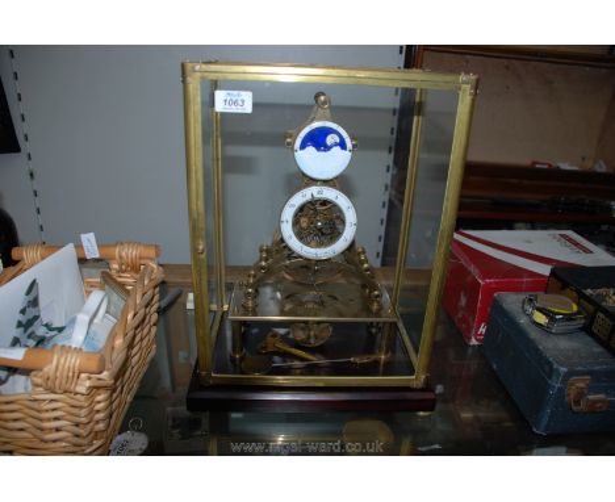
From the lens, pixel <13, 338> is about 761 millimetres away.
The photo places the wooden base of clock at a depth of 874 millimetres.
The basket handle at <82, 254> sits 890 millimetres from the camera.
